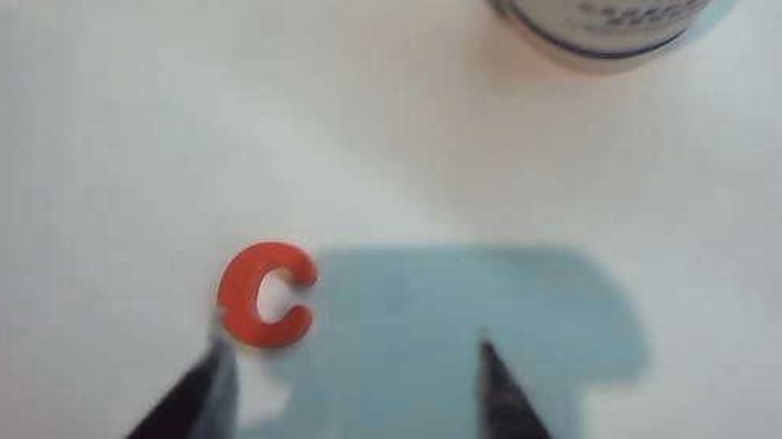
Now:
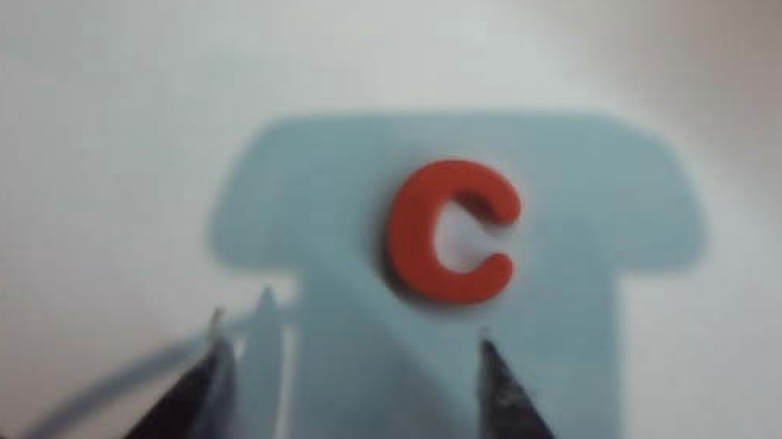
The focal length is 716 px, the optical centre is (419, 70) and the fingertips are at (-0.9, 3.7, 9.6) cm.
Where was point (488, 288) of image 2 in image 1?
[292, 331]
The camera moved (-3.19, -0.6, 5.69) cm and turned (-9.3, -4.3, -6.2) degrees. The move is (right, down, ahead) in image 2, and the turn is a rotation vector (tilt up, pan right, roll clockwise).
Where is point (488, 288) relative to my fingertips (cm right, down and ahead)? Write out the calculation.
In image 1: (292, 331)
Lens distortion: small
With the camera's turn undone = (292, 331) rotated by (9.3, 4.3, 6.2) degrees = (331, 192)
Shift in x = 331 - 488 = -157 px
Pixels from centre = 331 - 419 = -88 px
Depth = (focal length * move right - pixels from centre * move ahead) / shift = (716 * (-3.19) - (-88) * 5.69) / (-157) = (-2284.04 - (-500.72)) / (-157) = -1783.32 / (-157) = 11.4 cm
Right of the camera = (x - centre x) * depth / focal length = (488 - 419) * 11.4 / 716 = 1.1 cm
Down from the camera = (y - centre y) * depth / focal length = (288 - 70) * 11.4 / 716 = 3.5 cm
Offset = (right, down, depth) - fingertips = (1.1, 3.5, 11.4) - (-0.9, 3.7, 9.6) = (2.0, -0.2, 1.8) cm
Between the fingers? no
